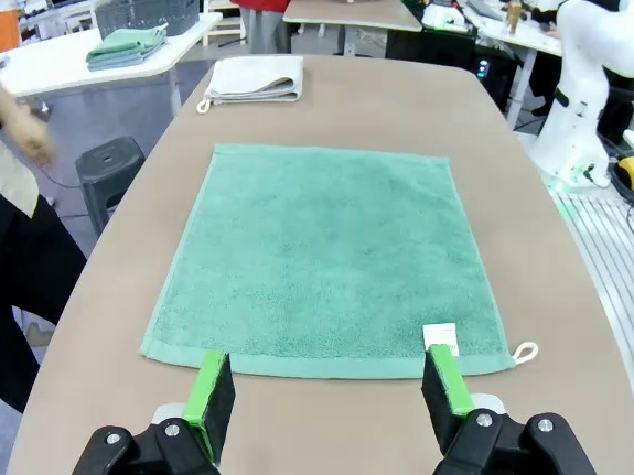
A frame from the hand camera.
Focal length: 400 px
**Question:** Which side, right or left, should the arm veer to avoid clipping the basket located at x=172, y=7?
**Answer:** Right

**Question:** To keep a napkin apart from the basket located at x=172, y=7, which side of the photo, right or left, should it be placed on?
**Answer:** Right

